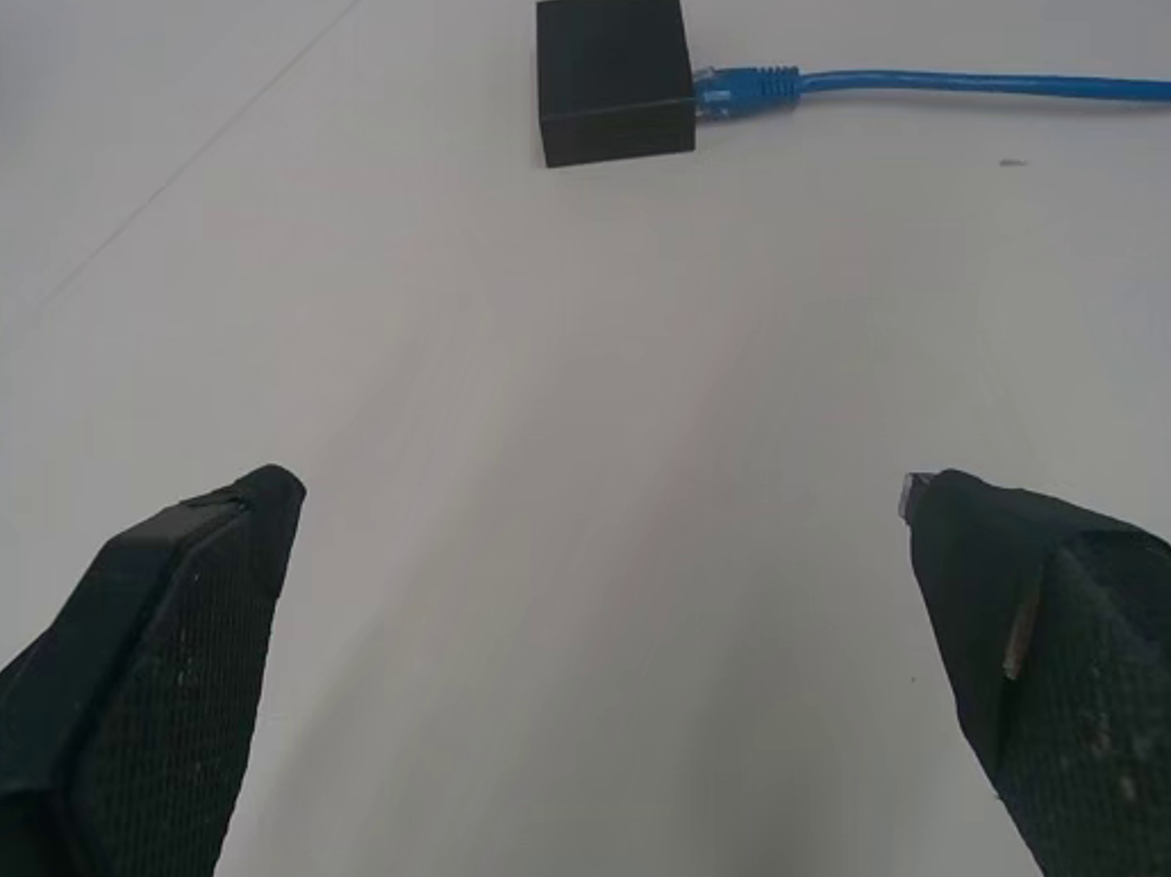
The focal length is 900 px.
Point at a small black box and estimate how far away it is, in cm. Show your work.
Pixel: (617, 98)
Edges: (540, 84), (689, 66)
Apparent span = √((689 - 540)² + (84 - 66)²) = 150 px
Actual span ≈ 4.1 cm
Distance from the camera = focal length · actual span / apparent span = 900 · 4.1 / 150 = 24.6 cm
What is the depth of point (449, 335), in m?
0.233
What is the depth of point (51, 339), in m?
0.260
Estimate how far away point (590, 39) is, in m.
0.258
